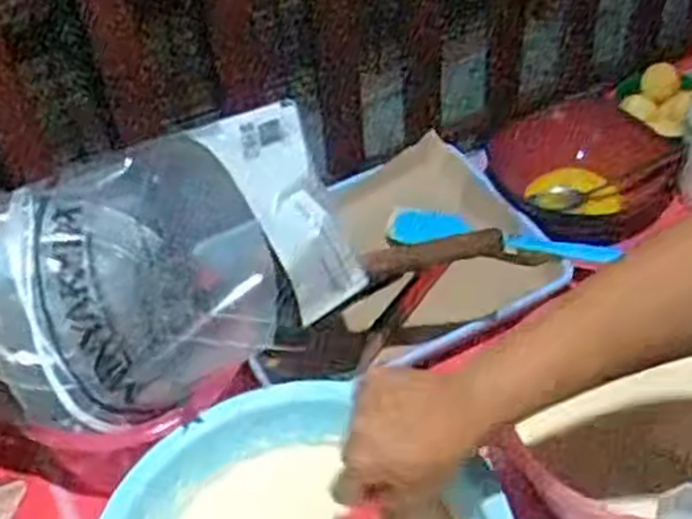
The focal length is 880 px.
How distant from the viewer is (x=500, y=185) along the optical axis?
981mm

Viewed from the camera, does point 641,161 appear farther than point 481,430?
Yes

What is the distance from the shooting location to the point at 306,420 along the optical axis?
693 mm

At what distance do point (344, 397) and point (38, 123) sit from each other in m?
0.731

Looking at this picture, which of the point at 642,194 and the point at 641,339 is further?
the point at 642,194

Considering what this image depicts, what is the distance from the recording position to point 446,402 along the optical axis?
20.88 inches

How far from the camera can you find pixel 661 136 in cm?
92.8

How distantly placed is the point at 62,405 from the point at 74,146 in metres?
0.651

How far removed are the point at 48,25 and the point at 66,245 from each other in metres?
0.454

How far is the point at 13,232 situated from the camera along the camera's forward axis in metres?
0.696

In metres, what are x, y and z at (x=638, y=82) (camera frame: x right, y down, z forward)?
(0.323, -0.196, 0.961)

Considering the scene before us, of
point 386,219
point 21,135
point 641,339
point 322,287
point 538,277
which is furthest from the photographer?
point 21,135

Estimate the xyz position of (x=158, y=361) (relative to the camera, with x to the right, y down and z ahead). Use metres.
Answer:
(-0.148, 0.081, 0.694)

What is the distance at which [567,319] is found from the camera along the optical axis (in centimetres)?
50.7

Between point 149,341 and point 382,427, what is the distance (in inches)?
9.28

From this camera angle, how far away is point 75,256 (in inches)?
27.06

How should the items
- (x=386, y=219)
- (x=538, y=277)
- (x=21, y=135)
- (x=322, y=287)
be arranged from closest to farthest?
(x=322, y=287), (x=538, y=277), (x=386, y=219), (x=21, y=135)

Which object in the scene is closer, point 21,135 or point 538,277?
point 538,277

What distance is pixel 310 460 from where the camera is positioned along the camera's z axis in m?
0.705

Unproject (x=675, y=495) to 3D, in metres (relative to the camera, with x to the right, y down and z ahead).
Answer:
(0.130, 0.094, 0.345)

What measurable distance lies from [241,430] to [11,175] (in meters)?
0.775

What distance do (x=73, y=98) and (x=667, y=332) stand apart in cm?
90.8

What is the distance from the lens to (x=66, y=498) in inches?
30.09
